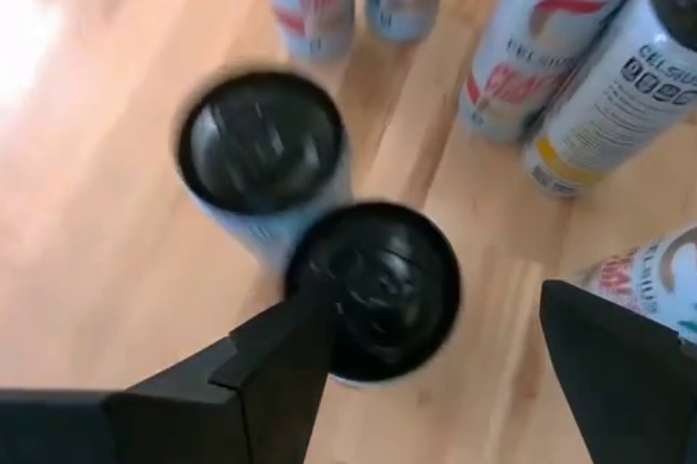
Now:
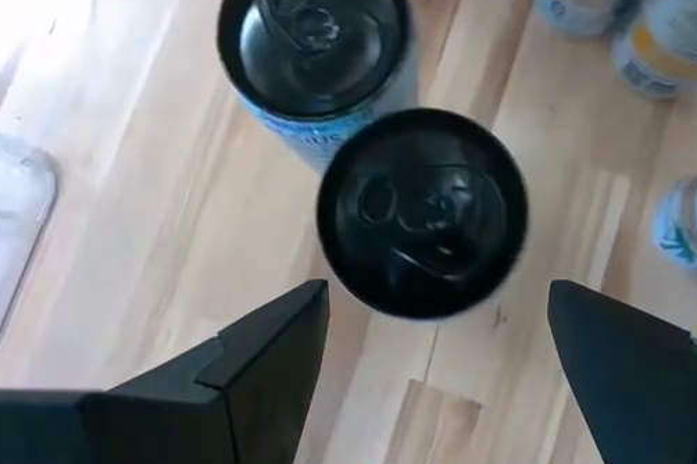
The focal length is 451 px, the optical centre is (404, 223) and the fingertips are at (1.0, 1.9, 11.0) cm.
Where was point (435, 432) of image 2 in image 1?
out of view
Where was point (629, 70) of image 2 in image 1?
[537, 172]
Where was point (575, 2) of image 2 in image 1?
[490, 115]
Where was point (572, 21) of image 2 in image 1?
[489, 129]
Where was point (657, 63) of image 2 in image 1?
[557, 169]
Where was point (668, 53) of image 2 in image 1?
[565, 163]
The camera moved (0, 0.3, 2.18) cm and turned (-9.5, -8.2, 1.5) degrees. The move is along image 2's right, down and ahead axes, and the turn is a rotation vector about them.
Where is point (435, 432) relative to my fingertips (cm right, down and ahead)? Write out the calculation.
Match in image 1: out of view, so can't triangulate
Estimated depth ~ 25.5 cm
Right of the camera = (x - centre x) * depth / focal length = (435 - 404) * 25.5 / 451 = 1.8 cm
Down from the camera = (y - centre y) * depth / focal length = (432 - 223) * 25.5 / 451 = 11.8 cm
From the fingertips = (right, down, depth) - fingertips = (1.8, 11.8, 25.5) - (1.0, 1.9, 11.0) = (0.8, 9.9, 14.5) cm
If I closed now, would that point be between the fingertips? no
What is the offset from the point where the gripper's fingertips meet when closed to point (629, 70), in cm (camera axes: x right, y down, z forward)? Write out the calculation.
Match in image 1: (537, 172)
Lens distortion: small, but the shift is too small to rely on once the turn is undone
Estimated depth ~ 26.4 cm
Right of the camera ~ 13.3 cm
Down from the camera ~ -9.1 cm
From the fingertips = (right, down, depth) - fingertips = (13.3, -9.1, 26.4) - (1.0, 1.9, 11.0) = (12.3, -11.0, 15.4) cm
If I closed now, would that point be between the fingertips? no
